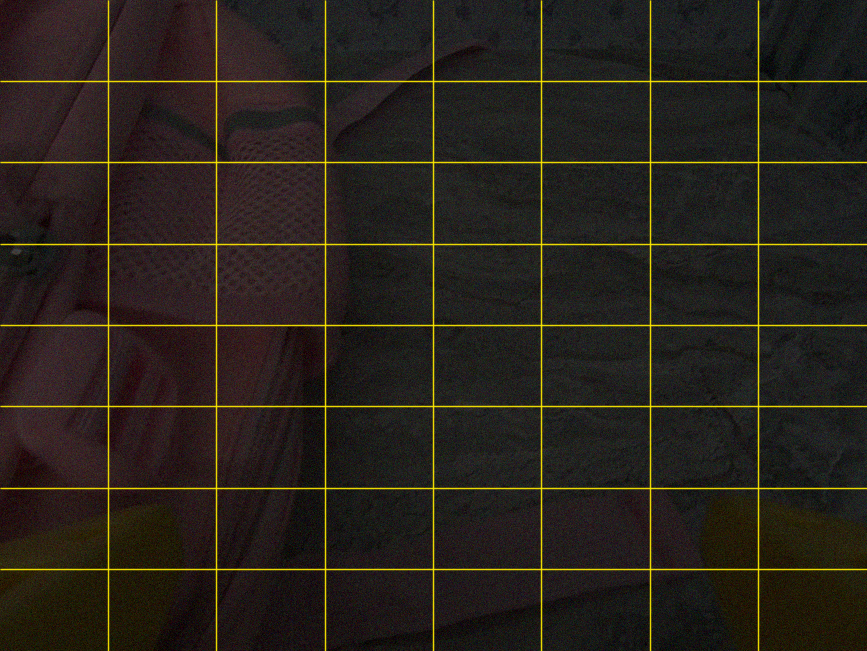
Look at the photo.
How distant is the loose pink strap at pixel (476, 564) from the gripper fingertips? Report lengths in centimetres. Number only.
7
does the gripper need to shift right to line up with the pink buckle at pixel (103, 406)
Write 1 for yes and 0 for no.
0
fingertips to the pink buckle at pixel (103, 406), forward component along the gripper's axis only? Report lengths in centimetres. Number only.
2
